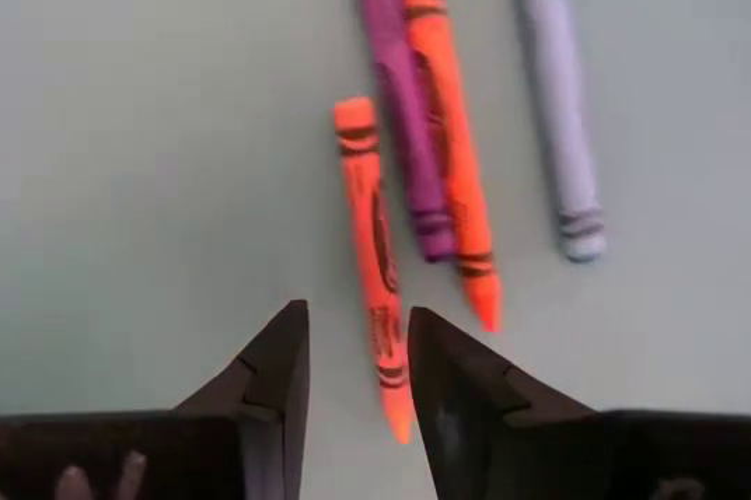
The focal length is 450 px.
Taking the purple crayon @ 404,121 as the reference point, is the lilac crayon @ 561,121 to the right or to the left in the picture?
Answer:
right
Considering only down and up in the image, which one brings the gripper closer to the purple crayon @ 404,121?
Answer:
up
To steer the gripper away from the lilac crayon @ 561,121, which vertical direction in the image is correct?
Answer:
down
